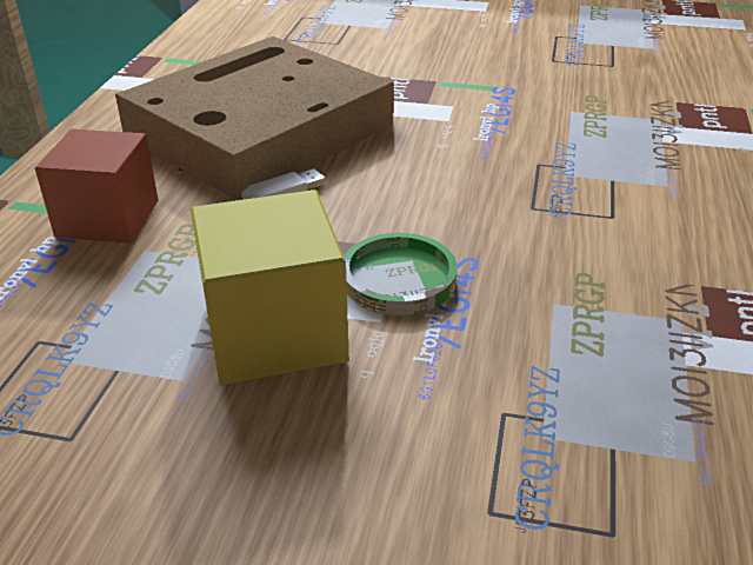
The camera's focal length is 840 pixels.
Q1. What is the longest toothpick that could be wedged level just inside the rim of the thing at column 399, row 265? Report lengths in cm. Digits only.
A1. 5

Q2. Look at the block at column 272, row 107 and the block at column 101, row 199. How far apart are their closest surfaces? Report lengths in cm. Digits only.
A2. 3

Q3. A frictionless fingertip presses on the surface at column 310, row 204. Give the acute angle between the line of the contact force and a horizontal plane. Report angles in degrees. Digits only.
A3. 90

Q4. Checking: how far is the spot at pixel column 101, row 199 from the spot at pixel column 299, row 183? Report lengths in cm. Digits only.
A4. 10

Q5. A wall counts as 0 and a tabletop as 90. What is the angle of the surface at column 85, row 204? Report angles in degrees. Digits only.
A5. 0

